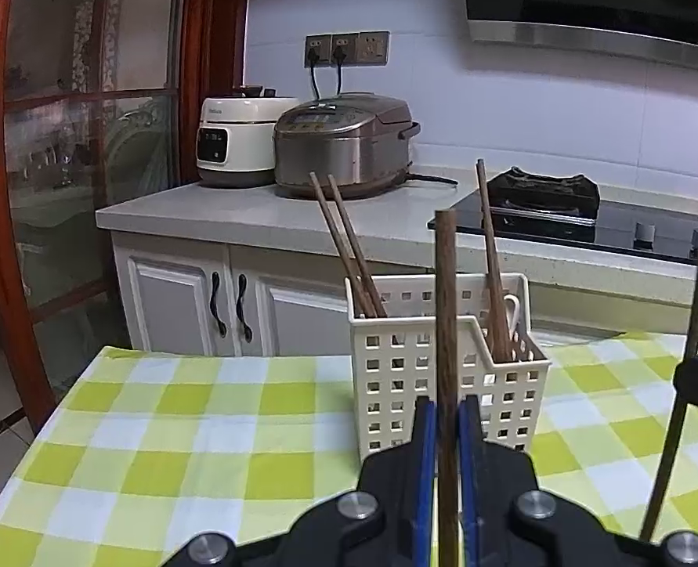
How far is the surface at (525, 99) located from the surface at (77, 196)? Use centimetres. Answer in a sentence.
Between the surface at (525, 99) and the surface at (77, 196), the distance is 118.0 cm.
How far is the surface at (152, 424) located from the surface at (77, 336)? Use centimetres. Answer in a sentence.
Between the surface at (152, 424) and the surface at (77, 336), the distance is 92.3 cm.
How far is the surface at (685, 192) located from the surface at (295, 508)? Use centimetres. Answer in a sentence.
Between the surface at (685, 192) and the surface at (295, 508), the distance is 114.4 cm.
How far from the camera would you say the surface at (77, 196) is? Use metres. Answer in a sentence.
The surface at (77, 196) sits 1.121 m from the camera.
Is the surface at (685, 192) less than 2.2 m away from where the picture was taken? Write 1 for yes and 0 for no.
1
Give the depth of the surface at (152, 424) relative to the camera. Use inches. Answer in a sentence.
The surface at (152, 424) appears at a camera distance of 17.4 in.
